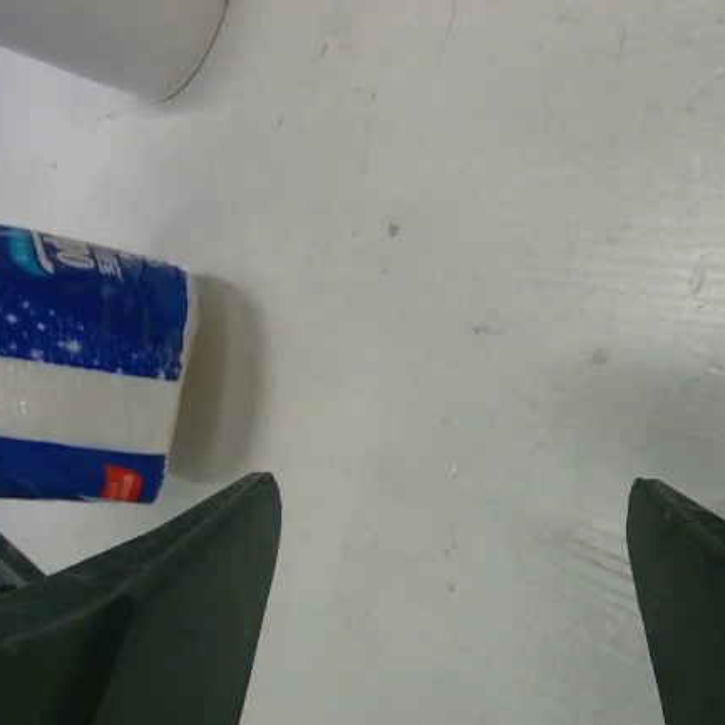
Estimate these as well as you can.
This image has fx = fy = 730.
Sliding a ruler held flat across the picture from its bottom edge upward, which of the white roll at pixel (134, 42) or the blue-and-white paper towel roll at pixel (10, 334) does the ruler reach first?
the blue-and-white paper towel roll
If the white roll at pixel (134, 42) were moved across to the opposite side of the gripper, which way would it go in the image, left or right?
right
If the photo is rotated 90 degrees clockwise, which ends up farther left: the white roll at pixel (134, 42) or the blue-and-white paper towel roll at pixel (10, 334)?
the blue-and-white paper towel roll
